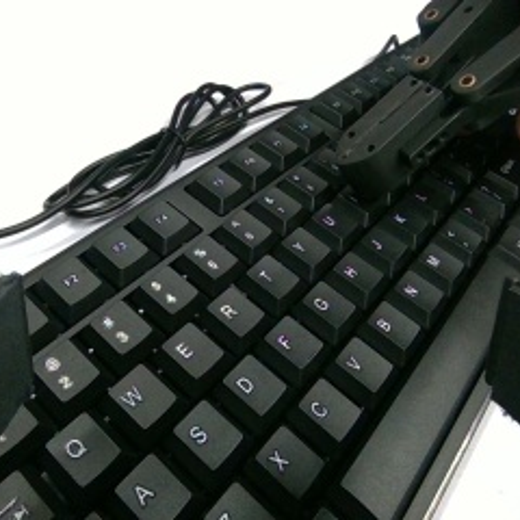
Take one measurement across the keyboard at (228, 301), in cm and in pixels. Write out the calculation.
Real size ≈ 13.1 cm
Opposite edges: (94, 234), (474, 424)
Size in the image = √((474 - 94)² + (424 - 234)²) = 425 px
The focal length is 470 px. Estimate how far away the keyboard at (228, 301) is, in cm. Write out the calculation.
Distance = focal length × real size / size in the image = 470 × 13.1 / 425 = 14.5 cm
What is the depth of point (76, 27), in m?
0.29
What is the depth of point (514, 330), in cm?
8.1
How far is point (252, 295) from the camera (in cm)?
15.2
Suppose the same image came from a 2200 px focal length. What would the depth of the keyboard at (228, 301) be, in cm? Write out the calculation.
Distance = focal length × real size / size in the image = 2200 × 13.1 / 425 = 67.8 cm
